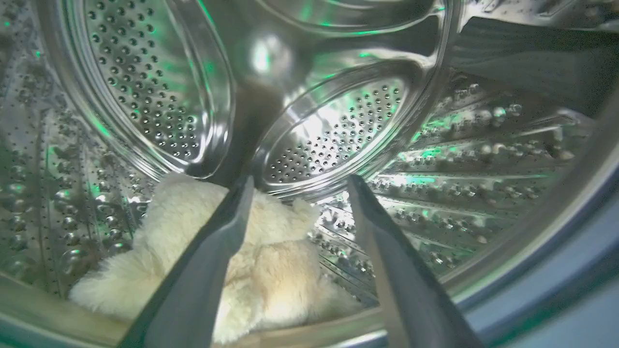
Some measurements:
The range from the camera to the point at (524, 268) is 137 mm.
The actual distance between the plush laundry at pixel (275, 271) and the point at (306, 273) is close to 32 mm.
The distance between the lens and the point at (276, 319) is 198 mm.
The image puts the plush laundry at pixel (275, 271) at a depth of 219 mm.
